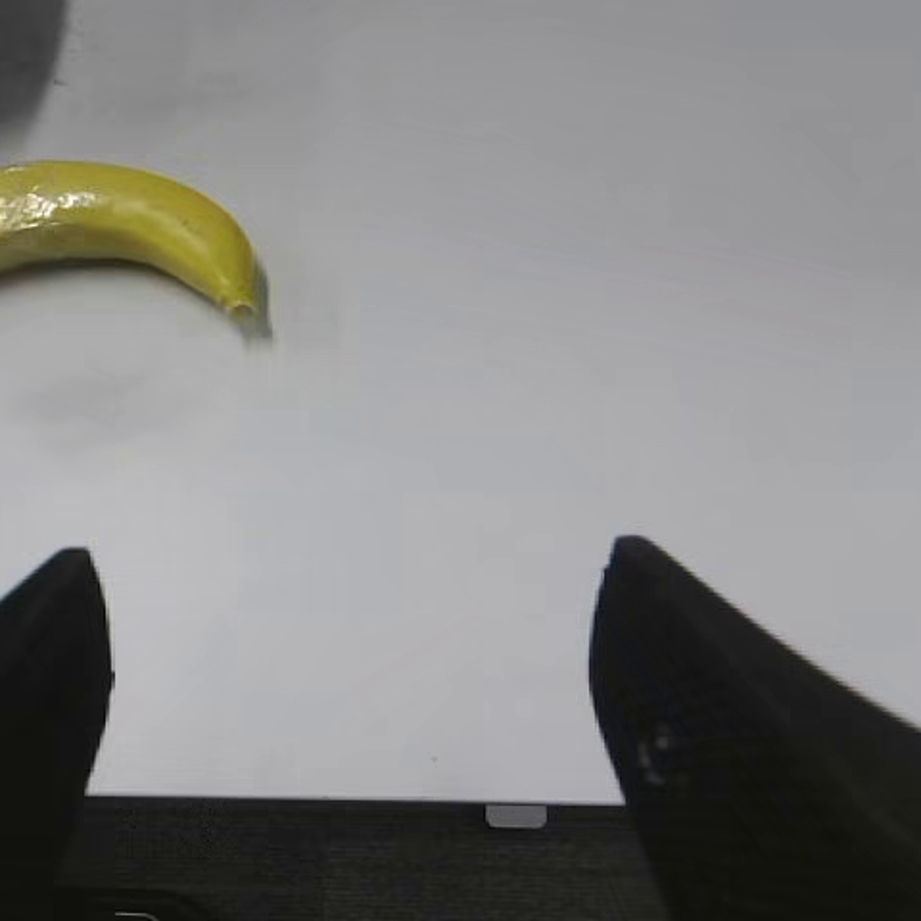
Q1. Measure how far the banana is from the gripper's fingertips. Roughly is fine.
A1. Approximately 285 mm

